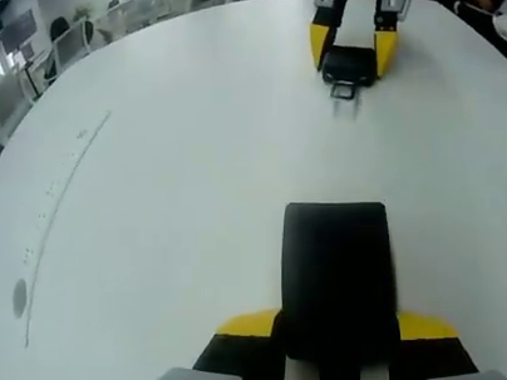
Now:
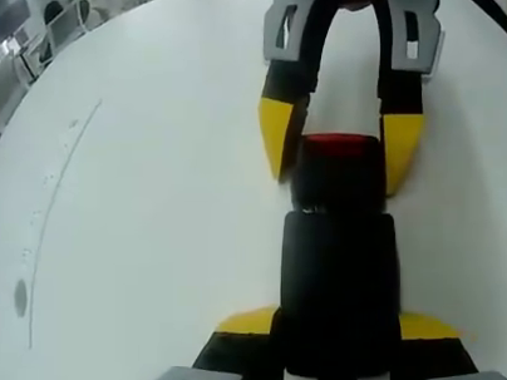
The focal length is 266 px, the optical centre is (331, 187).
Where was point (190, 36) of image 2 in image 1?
[196, 57]
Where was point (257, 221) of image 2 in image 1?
[262, 221]
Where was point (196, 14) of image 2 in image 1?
[202, 36]
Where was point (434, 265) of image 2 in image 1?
[432, 260]
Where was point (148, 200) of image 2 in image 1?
[156, 202]
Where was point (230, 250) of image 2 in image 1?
[234, 247]
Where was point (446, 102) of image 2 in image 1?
[438, 114]
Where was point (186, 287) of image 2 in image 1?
[190, 283]
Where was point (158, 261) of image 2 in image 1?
[164, 259]
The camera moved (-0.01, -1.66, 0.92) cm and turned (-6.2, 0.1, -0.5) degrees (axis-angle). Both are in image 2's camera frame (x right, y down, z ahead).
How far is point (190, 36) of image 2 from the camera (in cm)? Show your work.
Same point in image 1: (196, 57)
Lens distortion: too large to triangulate
Depth ≈ 28.0 cm
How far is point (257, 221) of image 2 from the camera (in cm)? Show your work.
Same point in image 1: (262, 221)
Lens distortion: small
With the camera's turn undone = (262, 221) rotated by (6.2, -0.1, 0.5) degrees = (262, 191)
Shift in y = 191 - 221 = -30 px
Pixels from centre = 191 - 187 = 4 px
Depth = (focal length * move down - pixels from centre * move ahead) / shift = (266 * (-1.66) - 4 * 0.92) / (-30) = (-441.56 - 3.68) / (-30) = -445.24 / (-30) = 14.8 cm
